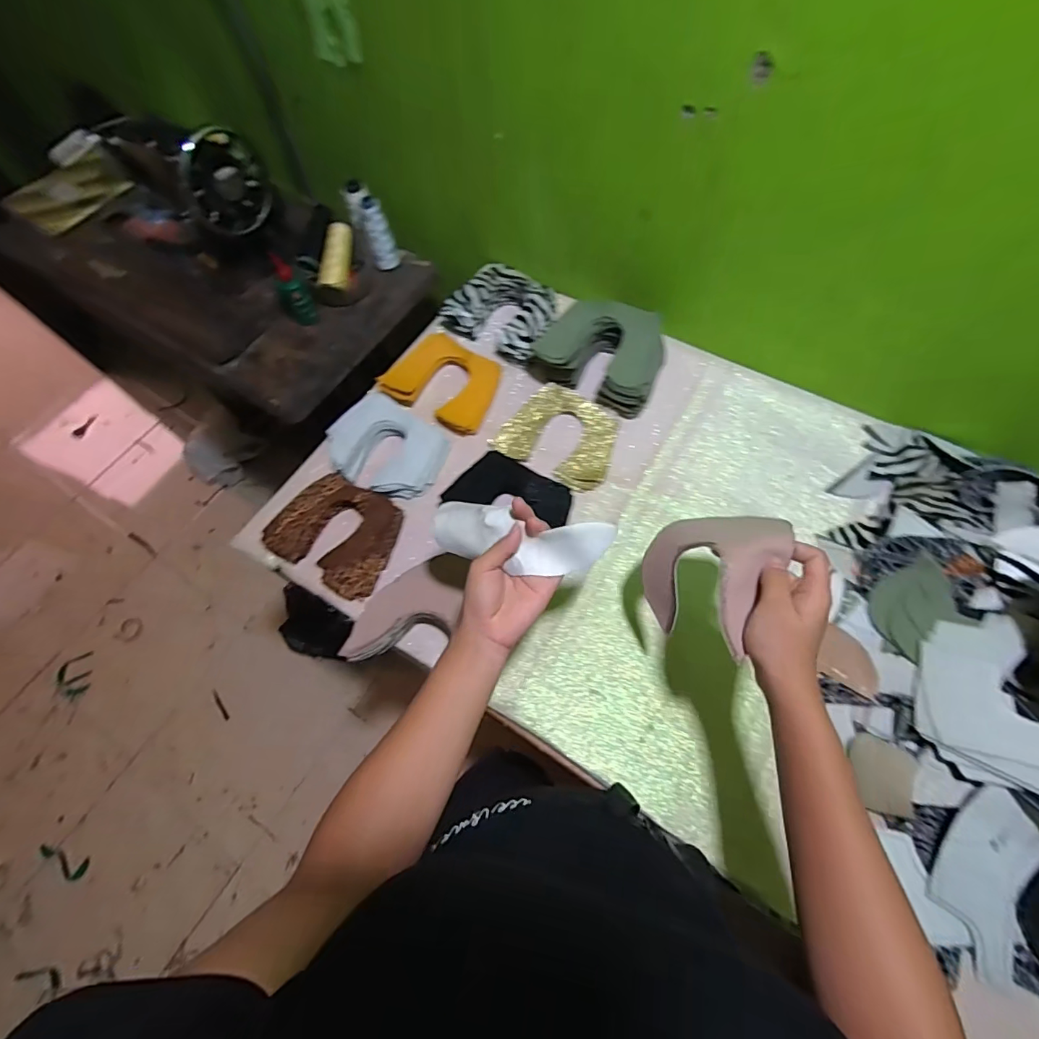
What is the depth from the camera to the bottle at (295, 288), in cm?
78.6
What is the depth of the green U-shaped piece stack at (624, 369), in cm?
71.4
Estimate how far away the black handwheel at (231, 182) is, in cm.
73.1
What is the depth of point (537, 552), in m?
0.432
